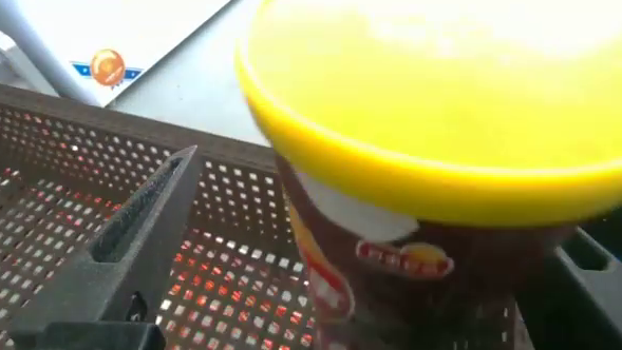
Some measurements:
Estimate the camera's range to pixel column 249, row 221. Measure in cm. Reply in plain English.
From the viewpoint of this photo, pixel column 249, row 221 is 24.9 cm away.
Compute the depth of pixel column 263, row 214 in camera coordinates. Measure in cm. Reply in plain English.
The distance from the camera to pixel column 263, row 214 is 23.7 cm.
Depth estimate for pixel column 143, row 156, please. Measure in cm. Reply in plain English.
The distance from the camera to pixel column 143, row 156 is 24.3 cm.
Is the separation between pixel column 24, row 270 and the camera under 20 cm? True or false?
false
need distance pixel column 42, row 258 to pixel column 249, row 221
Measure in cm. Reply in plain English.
The estimated distance from pixel column 249, row 221 to pixel column 42, row 258 is 17.8 cm.
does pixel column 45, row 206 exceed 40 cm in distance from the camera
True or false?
false
